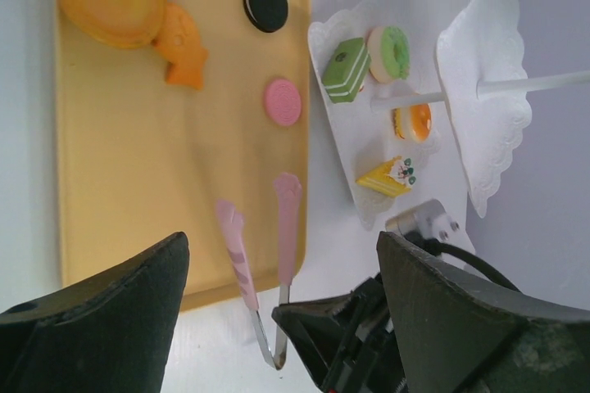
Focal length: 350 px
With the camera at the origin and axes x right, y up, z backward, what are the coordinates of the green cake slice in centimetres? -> (6.7, 14.3, -37.4)
